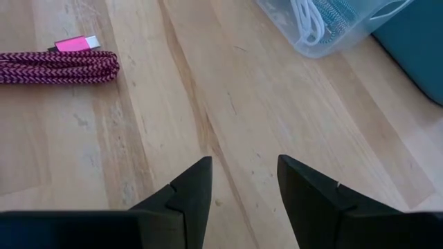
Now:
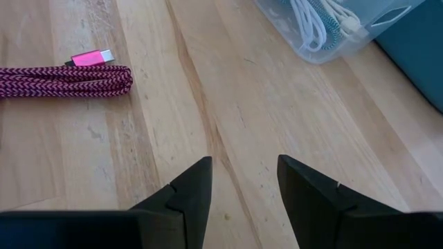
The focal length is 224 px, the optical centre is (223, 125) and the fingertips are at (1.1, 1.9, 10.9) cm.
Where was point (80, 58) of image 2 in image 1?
[64, 44]
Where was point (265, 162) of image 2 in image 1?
[256, 148]
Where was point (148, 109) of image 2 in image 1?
[136, 96]
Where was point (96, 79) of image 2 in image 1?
[81, 65]
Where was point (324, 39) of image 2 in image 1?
[322, 32]
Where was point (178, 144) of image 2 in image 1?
[168, 131]
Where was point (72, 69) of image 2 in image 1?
[55, 54]
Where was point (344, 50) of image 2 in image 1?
[342, 44]
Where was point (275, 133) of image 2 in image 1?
[267, 119]
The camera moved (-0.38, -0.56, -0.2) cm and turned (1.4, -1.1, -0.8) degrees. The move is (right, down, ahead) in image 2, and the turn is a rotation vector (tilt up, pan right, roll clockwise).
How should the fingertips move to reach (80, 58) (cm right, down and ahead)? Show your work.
In image 1: (64, 44)
Lens distortion: small
Without the rotation = (64, 44) rotated by (-1.4, 1.1, 0.8) degrees = (73, 49)
Parallax in y = 49 - 58 = -9 px, too small to triangulate
Depth: about 14.8 cm
Right of the camera = (x - centre x) * depth / focal length = (80 - 223) * 14.8 / 224 = -9.4 cm
Down from the camera = (y - centre y) * depth / focal length = (58 - 125) * 14.8 / 224 = -4.4 cm
Offset = (right, down, depth) - fingertips = (-9.4, -4.4, 14.8) - (1.1, 1.9, 10.9) = (-10.5, -6.3, 3.9) cm
Is that point where the fingertips would close? no
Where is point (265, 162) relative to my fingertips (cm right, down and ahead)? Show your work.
In image 1: (256, 148)
Lens distortion: small
Without the rotation = (256, 148) rotated by (-1.4, 1.1, 0.8) degrees = (260, 154)
Parallax in y = 154 - 162 = -8 px, too small to triangulate
Depth: about 16.2 cm
Right of the camera = (x - centre x) * depth / focal length = (265 - 223) * 16.2 / 224 = 3.0 cm
Down from the camera = (y - centre y) * depth / focal length = (162 - 125) * 16.2 / 224 = 2.7 cm
Offset = (right, down, depth) - fingertips = (3.0, 2.7, 16.2) - (1.1, 1.9, 10.9) = (1.9, 0.8, 5.3) cm
Is that point where the fingertips would close? no
